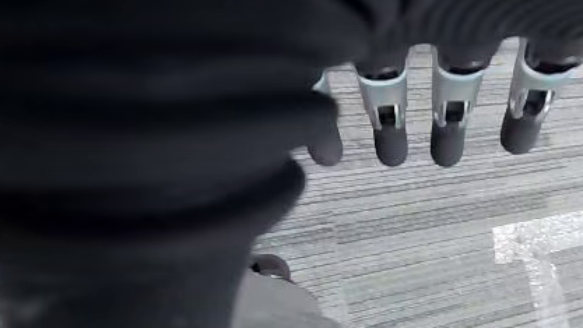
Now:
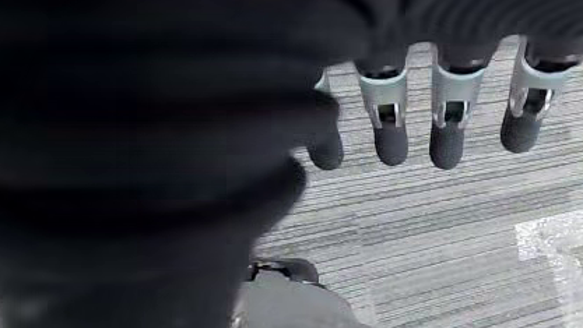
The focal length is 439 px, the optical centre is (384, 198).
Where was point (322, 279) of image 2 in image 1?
[294, 276]
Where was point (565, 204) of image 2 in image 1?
[542, 209]
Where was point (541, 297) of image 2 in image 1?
[517, 302]
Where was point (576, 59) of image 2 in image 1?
on the gripper
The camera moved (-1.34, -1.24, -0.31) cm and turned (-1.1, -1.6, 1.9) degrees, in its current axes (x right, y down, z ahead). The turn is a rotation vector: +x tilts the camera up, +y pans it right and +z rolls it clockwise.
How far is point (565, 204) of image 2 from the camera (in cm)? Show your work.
Match in image 1: (542, 209)
Lens distortion: small
Without the rotation = (542, 209) rotated by (1.1, 1.6, -1.9) degrees = (556, 195)
Parallax in x = 556 - 565 = -9 px, too small to triangulate
Depth ~ 64.1 cm
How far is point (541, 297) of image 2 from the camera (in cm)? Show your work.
Match in image 1: (517, 302)
Lens distortion: small
Without the rotation = (517, 302) rotated by (1.1, 1.6, -1.9) degrees = (533, 289)
Parallax in x = 533 - 541 = -8 px, too small to triangulate
Depth ~ 61.3 cm
